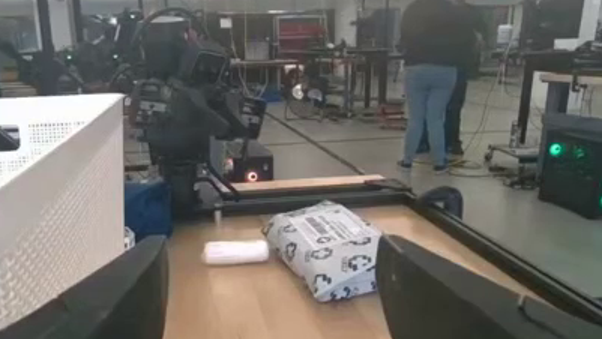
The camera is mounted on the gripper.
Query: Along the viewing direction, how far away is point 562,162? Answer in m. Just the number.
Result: 3.48
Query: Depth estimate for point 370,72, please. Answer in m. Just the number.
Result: 5.39
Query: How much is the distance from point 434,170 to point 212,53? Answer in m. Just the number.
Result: 3.72
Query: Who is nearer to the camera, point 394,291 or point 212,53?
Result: point 394,291
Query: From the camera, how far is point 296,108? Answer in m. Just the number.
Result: 5.49
